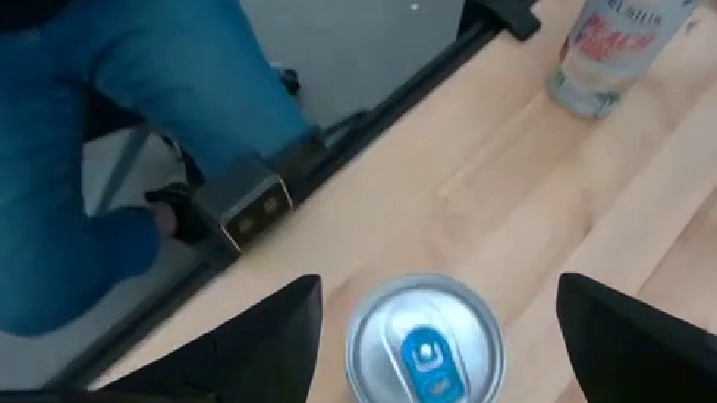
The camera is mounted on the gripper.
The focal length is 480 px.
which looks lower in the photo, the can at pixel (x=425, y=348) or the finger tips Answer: In the photo, the can at pixel (x=425, y=348) appears lower than the finger tips.
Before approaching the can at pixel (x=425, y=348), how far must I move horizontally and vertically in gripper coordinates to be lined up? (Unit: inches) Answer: The gripper should go 0.1 inches to the left and 1.5 inches down.
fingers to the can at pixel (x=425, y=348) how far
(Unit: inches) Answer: Close to 1.9 inches.
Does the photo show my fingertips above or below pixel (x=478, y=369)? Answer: The fingertips appear above pixel (x=478, y=369) in the photo.
